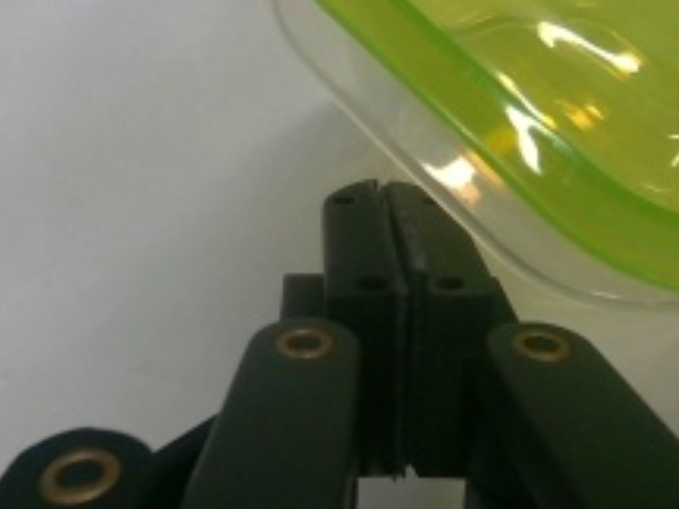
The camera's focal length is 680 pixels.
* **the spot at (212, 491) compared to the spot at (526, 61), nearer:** The spot at (212, 491).
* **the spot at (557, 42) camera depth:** 15cm.
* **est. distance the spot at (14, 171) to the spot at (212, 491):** 10cm.
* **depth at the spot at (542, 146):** 13cm.
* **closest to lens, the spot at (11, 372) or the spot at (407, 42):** The spot at (11, 372).
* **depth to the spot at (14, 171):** 13cm.
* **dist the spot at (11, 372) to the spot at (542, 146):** 10cm.
